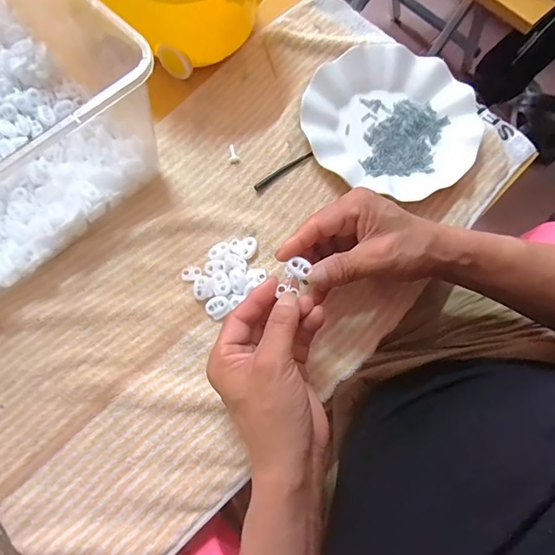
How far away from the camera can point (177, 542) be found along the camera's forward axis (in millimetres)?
310

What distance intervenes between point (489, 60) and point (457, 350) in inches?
35.13

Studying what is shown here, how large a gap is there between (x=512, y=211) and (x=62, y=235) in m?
1.04

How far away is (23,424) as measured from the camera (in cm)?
33.2

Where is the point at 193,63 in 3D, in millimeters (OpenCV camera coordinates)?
(-90, -229, 426)

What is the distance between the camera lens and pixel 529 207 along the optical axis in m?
1.01

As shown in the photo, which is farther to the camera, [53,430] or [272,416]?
[53,430]

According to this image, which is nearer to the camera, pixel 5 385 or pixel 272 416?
pixel 272 416

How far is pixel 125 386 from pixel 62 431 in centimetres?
6.1

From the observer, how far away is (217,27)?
0.39 meters

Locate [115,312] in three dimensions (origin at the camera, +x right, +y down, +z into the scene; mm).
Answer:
(-147, 32, 360)

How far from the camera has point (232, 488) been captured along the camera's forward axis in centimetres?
32.2

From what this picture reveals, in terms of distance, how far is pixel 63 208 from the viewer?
13.96 inches

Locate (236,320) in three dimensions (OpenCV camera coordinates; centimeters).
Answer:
(-3.2, 3.3, 30.5)

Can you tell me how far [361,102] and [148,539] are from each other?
1.504ft

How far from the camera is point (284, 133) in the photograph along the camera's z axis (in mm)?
424

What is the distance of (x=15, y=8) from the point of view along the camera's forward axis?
0.40 metres

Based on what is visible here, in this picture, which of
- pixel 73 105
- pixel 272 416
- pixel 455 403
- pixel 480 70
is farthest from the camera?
pixel 480 70

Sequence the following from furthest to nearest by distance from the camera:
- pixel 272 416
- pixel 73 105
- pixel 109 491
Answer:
pixel 73 105, pixel 109 491, pixel 272 416

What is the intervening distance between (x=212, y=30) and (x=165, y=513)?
44.0cm

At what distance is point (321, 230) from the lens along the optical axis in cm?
31.4

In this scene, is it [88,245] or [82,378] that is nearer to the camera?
[82,378]

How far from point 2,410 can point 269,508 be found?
0.799 ft
